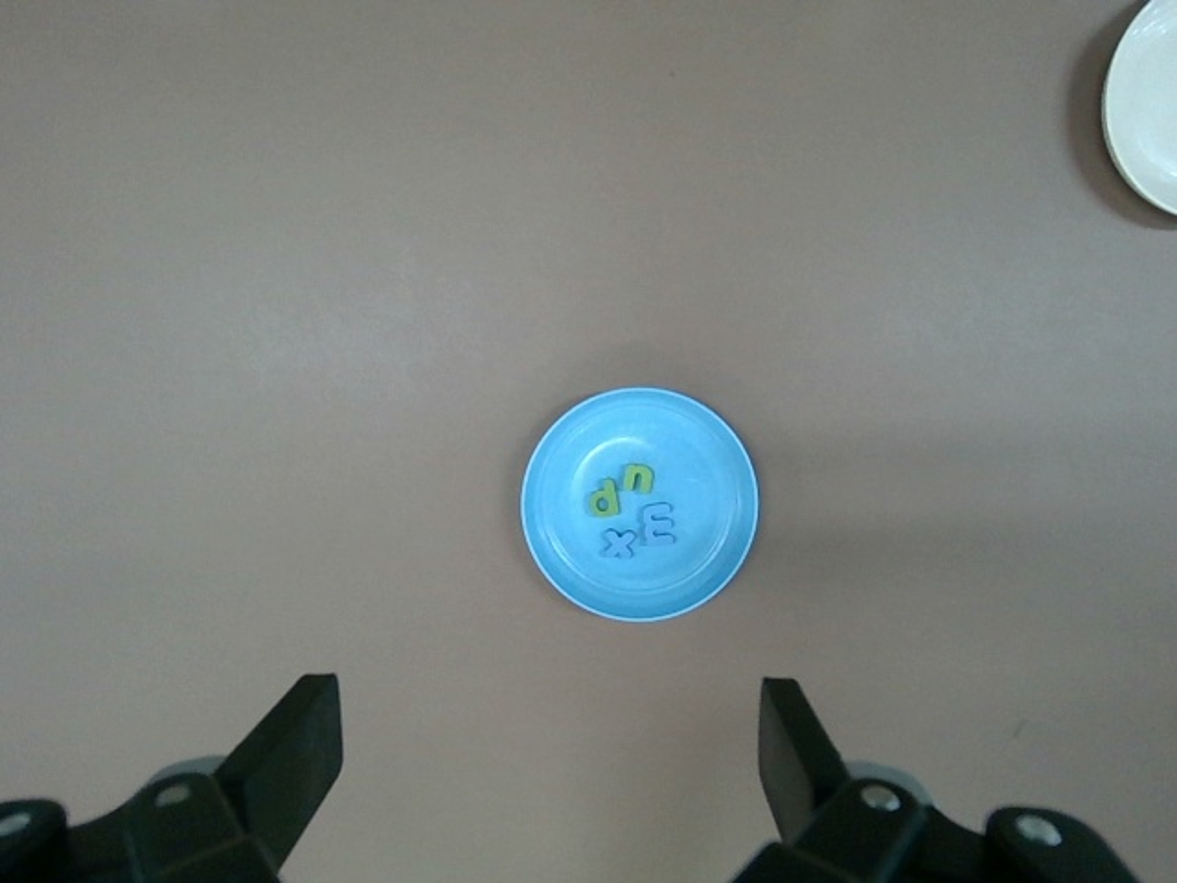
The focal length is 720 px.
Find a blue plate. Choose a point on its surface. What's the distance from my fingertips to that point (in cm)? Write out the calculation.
Where the fingertips would meet: at (549, 718), depth: about 16.4 cm
Blue plate: at (639, 506), depth: about 62.2 cm
Ahead = object depth - fingertip depth = 62.2 - 16.4 = 45.8 cm
Right of the fingertips: about 4.9 cm
Down from the fingertips: about -1.2 cm
Total distance = sqrt(ahead^2 + right^2 + down^2) = sqrt(45.8^2 + 4.9^2 + (-1.2)^2) = 46.1 cm
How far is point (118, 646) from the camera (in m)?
0.64
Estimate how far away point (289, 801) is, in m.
0.13
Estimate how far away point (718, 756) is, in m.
0.65
